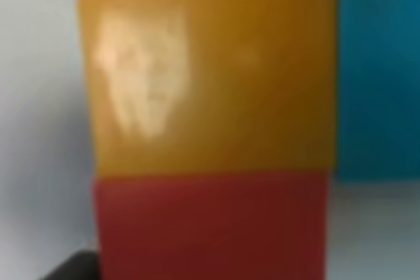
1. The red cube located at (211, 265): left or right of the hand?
left
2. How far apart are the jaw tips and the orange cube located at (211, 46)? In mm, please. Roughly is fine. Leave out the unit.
49
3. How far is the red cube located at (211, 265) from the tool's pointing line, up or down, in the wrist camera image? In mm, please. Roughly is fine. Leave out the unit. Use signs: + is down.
-8
